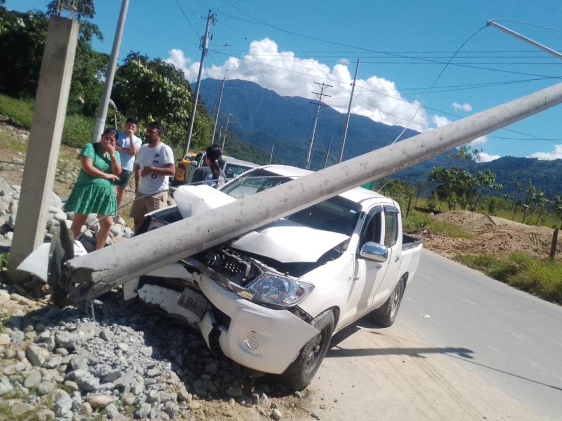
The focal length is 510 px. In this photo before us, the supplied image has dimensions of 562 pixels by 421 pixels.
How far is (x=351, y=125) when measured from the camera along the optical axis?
3100 inches

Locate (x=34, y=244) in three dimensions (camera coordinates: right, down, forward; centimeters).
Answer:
(-239, 33, 507)

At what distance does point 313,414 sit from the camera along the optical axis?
4181 mm

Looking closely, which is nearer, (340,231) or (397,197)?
(340,231)

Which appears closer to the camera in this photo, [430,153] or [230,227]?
[230,227]

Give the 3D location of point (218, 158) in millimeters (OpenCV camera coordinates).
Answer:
(-900, -759, 7494)

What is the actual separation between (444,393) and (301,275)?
2.42 metres

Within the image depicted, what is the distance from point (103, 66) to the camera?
47199 mm

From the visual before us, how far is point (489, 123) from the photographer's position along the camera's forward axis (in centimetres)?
633

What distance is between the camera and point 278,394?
14.2 ft

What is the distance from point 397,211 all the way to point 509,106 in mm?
2003

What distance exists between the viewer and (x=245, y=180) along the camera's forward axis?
20.1ft

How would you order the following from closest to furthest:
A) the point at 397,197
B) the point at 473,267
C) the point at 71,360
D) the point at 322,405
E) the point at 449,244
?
the point at 71,360 < the point at 322,405 < the point at 473,267 < the point at 449,244 < the point at 397,197

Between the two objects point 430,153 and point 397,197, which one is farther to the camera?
point 397,197

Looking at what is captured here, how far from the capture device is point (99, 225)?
6.90 metres

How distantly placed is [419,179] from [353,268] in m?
58.3

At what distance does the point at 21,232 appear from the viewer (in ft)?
16.6

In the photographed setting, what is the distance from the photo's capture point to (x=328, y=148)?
45564mm

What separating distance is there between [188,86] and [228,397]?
28.6 meters

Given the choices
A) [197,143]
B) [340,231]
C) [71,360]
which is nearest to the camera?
[71,360]

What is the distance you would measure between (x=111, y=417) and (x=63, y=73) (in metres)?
3.24

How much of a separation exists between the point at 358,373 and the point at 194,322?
191cm

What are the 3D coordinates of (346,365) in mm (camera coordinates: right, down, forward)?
(682, 1615, 5346)
